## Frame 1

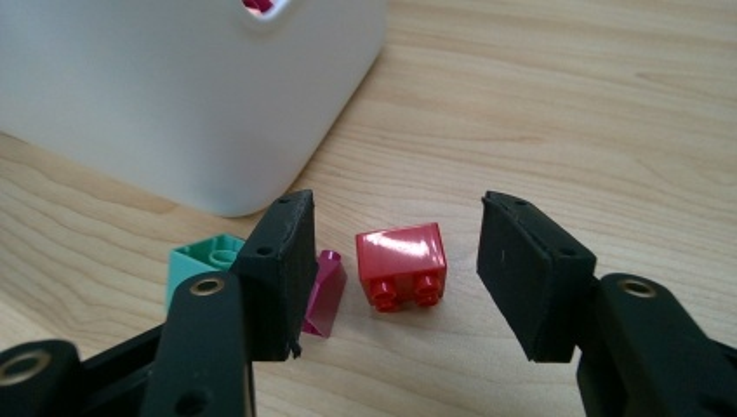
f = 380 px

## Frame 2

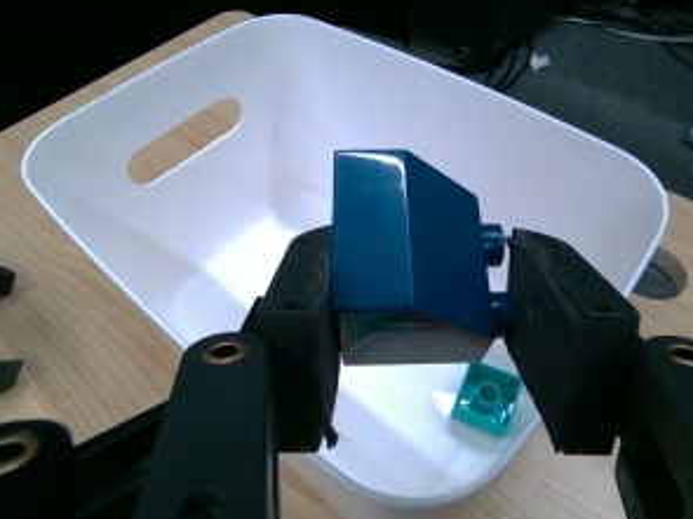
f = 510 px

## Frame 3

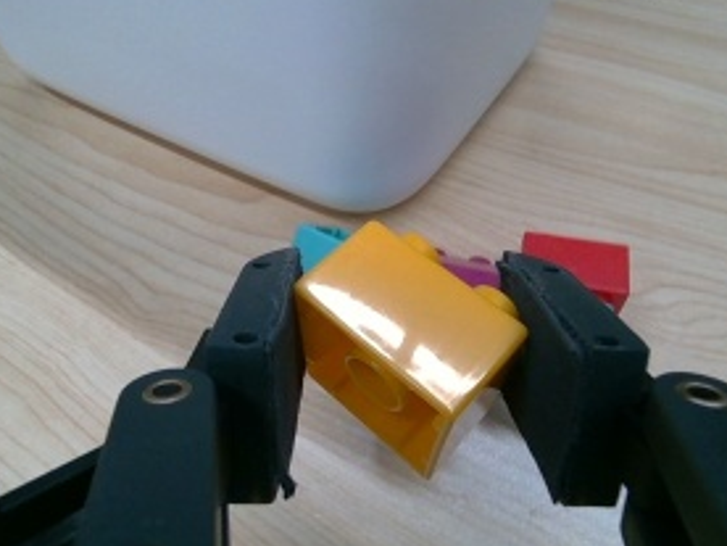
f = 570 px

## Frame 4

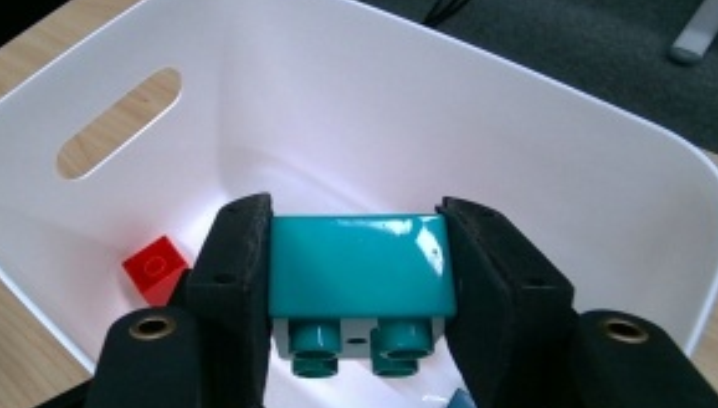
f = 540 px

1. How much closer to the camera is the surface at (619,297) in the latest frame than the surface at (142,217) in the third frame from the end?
8.1 centimetres
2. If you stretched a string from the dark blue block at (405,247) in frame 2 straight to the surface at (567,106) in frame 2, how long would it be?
160.2 centimetres
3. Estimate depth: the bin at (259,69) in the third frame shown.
18.2 centimetres
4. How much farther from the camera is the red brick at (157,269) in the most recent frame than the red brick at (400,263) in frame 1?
18.1 centimetres
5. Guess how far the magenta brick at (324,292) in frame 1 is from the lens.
13.7 centimetres
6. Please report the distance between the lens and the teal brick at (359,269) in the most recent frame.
9.8 centimetres
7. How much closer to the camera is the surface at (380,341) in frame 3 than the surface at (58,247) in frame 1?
10.9 centimetres
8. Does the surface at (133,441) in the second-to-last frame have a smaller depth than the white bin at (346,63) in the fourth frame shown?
Yes
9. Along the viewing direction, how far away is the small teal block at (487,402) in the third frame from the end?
27.8 centimetres
